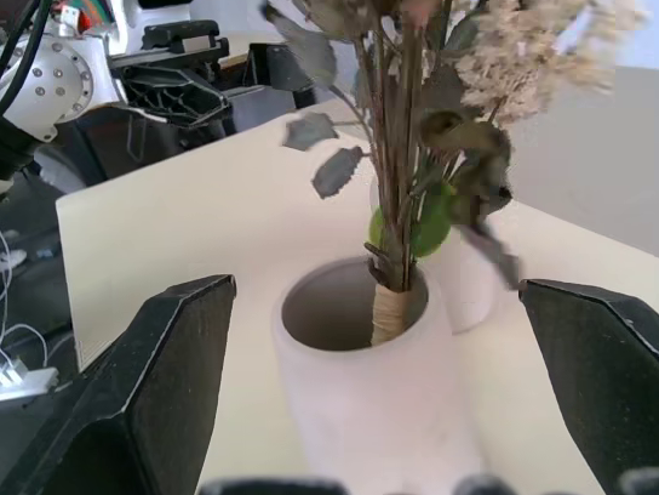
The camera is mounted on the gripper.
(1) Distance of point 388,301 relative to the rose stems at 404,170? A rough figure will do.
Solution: About 5 centimetres.
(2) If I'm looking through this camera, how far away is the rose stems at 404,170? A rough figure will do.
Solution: About 16 centimetres.
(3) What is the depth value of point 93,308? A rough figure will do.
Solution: About 45 centimetres.
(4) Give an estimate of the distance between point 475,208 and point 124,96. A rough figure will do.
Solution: About 25 centimetres.
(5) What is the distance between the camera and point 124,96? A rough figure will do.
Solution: About 31 centimetres.
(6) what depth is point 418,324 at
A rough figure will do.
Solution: About 15 centimetres.
